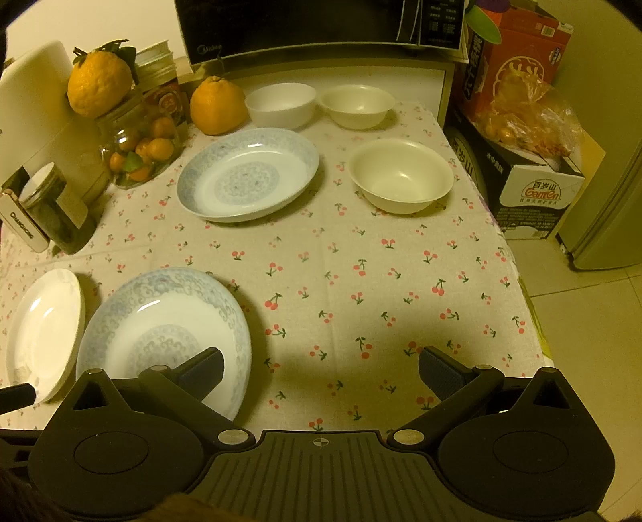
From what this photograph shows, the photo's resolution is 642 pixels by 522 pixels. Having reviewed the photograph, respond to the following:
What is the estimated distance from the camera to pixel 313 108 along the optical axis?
39.3cm

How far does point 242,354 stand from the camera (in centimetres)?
21.6

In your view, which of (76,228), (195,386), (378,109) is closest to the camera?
(195,386)

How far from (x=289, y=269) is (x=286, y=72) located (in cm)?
38.0

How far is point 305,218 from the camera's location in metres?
0.315

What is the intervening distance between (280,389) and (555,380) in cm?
19.3

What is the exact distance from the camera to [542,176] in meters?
0.486

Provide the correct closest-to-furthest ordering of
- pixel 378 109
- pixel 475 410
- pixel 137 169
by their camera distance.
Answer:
pixel 475 410 < pixel 137 169 < pixel 378 109

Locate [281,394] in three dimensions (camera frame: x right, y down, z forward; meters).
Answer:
(-0.032, 0.090, 0.218)

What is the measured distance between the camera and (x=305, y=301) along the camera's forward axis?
0.858 ft

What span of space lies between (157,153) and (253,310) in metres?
0.299

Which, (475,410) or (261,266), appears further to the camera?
(261,266)

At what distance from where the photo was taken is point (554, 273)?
0.609 metres

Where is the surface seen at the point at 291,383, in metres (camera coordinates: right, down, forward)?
(-0.024, 0.082, 0.223)

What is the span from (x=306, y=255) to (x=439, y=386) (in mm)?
203

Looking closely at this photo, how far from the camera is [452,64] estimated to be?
411 mm

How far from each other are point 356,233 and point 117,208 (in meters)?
0.335

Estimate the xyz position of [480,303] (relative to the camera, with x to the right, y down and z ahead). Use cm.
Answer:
(14.6, 2.4, 24.8)

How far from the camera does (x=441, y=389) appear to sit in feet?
0.338

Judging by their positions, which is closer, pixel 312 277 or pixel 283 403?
pixel 283 403

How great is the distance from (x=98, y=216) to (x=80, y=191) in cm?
5.3

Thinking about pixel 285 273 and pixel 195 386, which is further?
pixel 285 273

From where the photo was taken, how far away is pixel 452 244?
285mm
